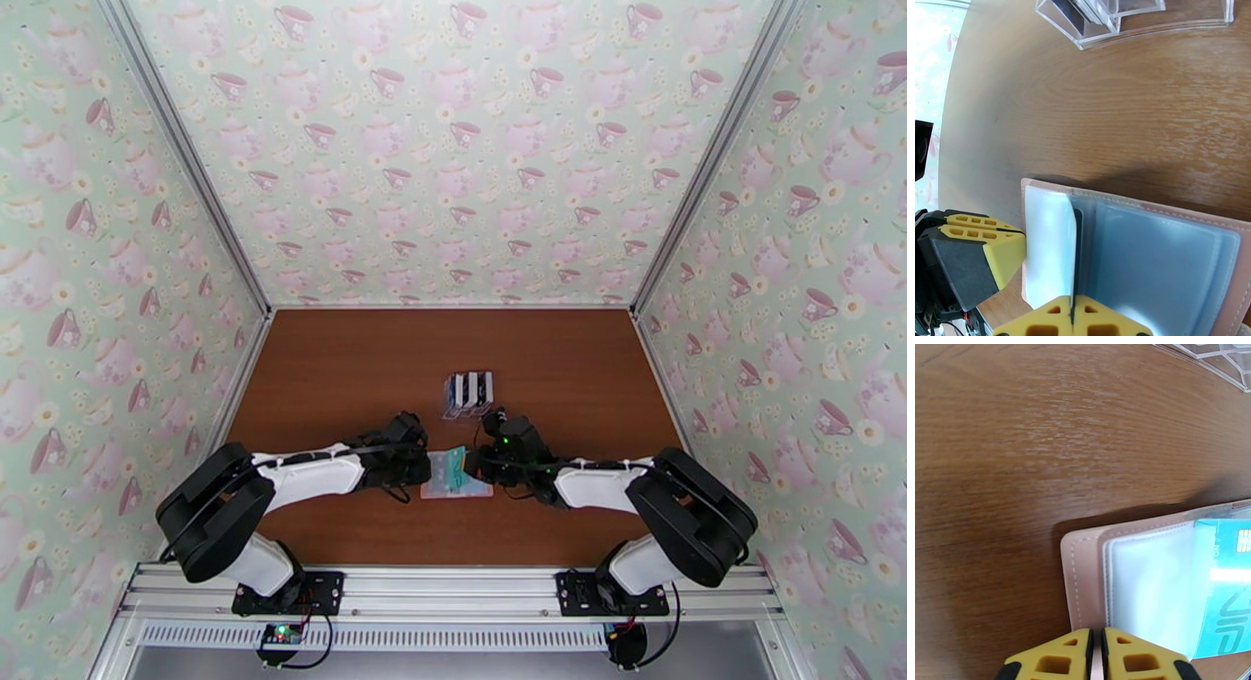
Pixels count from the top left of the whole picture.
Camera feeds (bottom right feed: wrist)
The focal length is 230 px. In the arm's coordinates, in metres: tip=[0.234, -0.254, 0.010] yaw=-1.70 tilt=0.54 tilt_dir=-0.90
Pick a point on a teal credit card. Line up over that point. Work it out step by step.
Teal credit card: at (1238, 576)
Spot straight below the gripper: (1103, 629)
Offset right in the picture ≈ 0.059 m
Offset up in the picture ≈ 0.021 m
Picture right, in the arm's axes = (cos(yaw), sin(yaw)) = (cos(-1.70), sin(-1.70)) = (-0.129, -0.992)
Picture up, in the arm's axes = (-sin(yaw), cos(yaw)) = (0.992, -0.129)
Move = offset right × picture right + offset up × picture up = 0.059 × (-0.129, -0.992) + 0.021 × (0.992, -0.129) = (0.013, -0.061) m
Target = tip + move = (0.234, -0.254) + (0.013, -0.061) = (0.247, -0.315) m
Distance to move = √(0.013² + (-0.061)²) = 0.062 m
Lined up before moving (within 0.02 m)? 0.062 ≥ 0.02, so no
